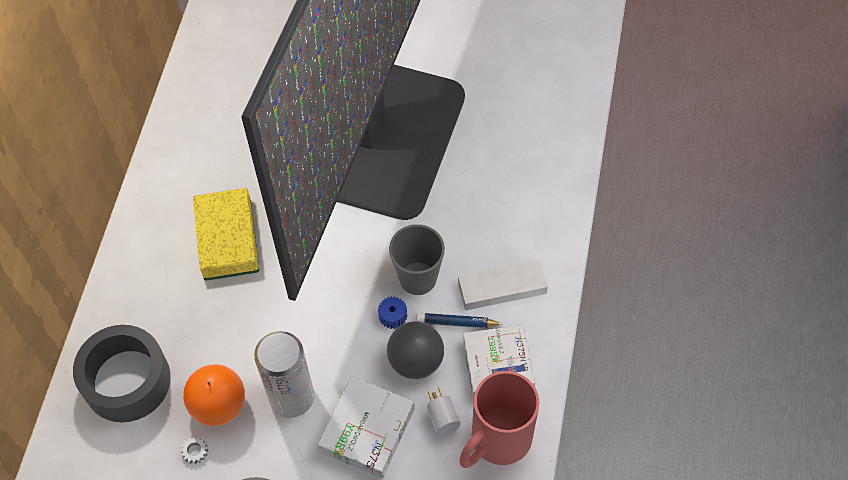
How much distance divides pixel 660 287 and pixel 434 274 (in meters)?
0.865

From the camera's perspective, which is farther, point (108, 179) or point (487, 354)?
point (108, 179)

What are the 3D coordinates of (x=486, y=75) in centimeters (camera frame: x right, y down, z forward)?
(8.4, -22.0, 163.8)

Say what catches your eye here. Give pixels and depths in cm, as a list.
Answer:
- block [502, 285]: 146.9 cm
- monitor [332, 117]: 130.7 cm

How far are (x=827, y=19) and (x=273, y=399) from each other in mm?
1608

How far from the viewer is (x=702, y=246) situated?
7.337 feet

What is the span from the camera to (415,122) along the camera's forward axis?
1.592 meters

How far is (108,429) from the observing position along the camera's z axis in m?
1.410

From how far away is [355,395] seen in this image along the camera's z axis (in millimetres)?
1398

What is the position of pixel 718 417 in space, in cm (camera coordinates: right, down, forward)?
(50.1, 30.2, 208.1)

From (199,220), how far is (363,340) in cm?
25.3

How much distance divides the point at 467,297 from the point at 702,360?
809 mm

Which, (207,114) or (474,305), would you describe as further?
(207,114)

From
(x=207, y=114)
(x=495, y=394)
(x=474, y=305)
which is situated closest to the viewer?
(x=495, y=394)

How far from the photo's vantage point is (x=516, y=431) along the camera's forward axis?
4.222 ft

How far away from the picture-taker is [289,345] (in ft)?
4.302

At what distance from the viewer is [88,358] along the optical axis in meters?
1.406

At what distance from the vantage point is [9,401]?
70.10 inches
